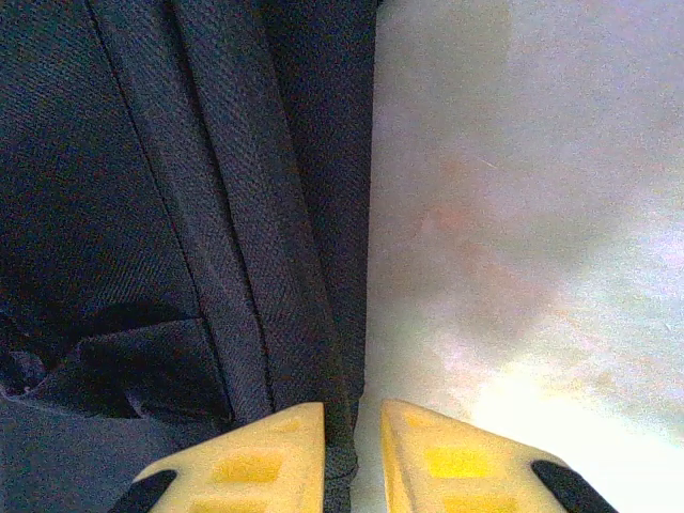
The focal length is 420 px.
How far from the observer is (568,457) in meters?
0.097

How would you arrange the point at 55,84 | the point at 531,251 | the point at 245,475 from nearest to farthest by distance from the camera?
the point at 245,475
the point at 531,251
the point at 55,84

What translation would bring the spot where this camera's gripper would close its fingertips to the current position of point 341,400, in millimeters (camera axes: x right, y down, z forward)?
(-3, 1, 15)

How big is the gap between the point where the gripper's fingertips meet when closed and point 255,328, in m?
0.032

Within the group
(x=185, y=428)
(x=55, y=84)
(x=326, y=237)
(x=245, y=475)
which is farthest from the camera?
(x=185, y=428)

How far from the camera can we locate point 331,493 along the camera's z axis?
0.392 feet

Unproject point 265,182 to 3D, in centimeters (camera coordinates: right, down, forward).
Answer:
(-1.8, -1.7, 9.2)

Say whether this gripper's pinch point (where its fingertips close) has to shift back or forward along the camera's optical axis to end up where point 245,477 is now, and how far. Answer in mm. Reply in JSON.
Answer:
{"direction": "back", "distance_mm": 22}

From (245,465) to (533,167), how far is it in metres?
0.084

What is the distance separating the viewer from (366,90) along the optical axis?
0.112m

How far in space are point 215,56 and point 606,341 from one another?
0.102 metres

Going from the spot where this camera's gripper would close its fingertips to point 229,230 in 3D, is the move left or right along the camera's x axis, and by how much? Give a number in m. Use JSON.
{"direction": "left", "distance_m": 0.029}

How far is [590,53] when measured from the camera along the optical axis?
3.20 inches

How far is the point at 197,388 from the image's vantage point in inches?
6.47

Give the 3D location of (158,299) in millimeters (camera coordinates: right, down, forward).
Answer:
(-75, 17, 166)

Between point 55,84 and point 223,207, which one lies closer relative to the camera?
point 223,207

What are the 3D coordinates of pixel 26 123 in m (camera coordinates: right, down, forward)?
(-0.117, -0.049, 0.151)

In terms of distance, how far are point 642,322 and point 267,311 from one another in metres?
0.081

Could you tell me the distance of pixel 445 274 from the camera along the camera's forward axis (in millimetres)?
110

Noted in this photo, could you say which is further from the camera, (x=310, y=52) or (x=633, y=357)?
(x=310, y=52)

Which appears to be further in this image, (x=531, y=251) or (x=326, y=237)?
(x=326, y=237)

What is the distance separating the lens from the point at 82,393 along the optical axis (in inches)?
7.28

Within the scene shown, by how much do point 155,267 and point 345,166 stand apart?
9.4 centimetres

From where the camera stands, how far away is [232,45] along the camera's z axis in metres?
0.085

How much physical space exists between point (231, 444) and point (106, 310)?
0.447ft

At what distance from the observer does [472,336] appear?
108 mm

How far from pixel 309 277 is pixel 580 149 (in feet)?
0.211
